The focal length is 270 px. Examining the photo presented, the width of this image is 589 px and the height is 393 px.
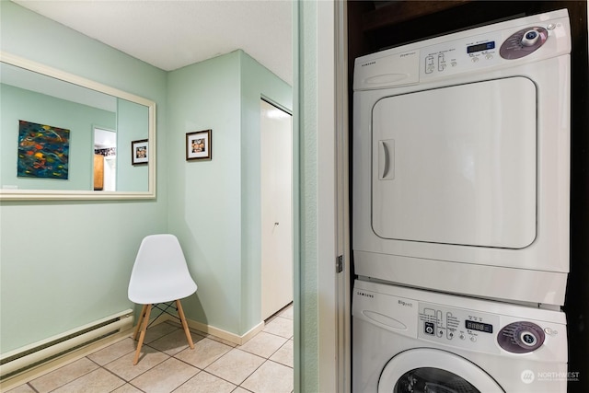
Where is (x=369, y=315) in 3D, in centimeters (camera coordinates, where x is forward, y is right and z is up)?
(105, 30, -47)

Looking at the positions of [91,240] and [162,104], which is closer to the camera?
[91,240]

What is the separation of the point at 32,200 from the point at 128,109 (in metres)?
0.99

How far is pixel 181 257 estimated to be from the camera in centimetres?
242

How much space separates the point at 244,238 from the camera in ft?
7.46

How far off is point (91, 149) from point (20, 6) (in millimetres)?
959

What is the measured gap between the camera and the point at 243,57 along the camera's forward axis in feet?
7.45

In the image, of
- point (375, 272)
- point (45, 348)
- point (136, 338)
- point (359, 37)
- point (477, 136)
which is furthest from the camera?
point (136, 338)

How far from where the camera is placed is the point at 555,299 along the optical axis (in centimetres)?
81

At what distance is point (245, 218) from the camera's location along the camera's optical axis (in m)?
2.29

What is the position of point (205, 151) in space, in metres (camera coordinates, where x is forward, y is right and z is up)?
(2.41, -0.80, 0.41)

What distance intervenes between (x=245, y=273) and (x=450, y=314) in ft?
5.54

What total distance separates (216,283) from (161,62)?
2090mm

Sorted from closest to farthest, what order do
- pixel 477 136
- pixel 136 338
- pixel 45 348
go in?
pixel 477 136, pixel 45 348, pixel 136 338

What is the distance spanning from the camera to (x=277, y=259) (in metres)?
2.78

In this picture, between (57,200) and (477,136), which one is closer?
(477,136)

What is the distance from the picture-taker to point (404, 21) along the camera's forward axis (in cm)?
124

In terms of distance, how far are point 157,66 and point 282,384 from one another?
2880 mm

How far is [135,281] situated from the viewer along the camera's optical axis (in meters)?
2.18

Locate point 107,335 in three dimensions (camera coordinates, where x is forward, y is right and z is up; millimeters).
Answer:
(2182, -1533, -1137)

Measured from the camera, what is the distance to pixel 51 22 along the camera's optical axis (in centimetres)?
188

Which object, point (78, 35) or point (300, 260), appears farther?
point (78, 35)

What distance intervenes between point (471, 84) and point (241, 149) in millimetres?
1692
